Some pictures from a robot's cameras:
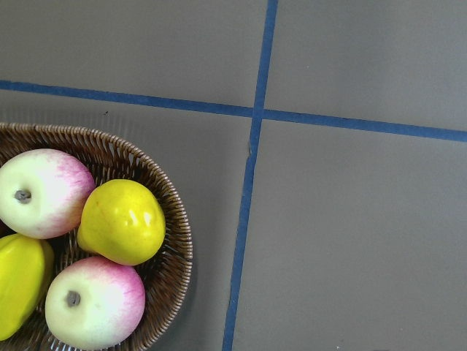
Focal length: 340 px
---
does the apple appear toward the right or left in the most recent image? left
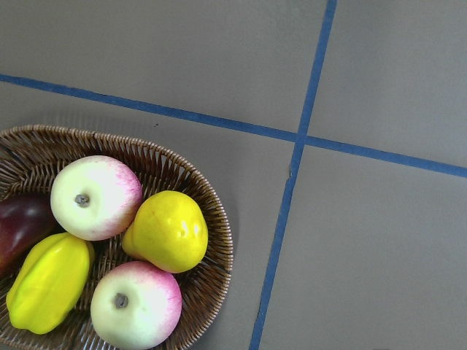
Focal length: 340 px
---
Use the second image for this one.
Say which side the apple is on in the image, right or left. left
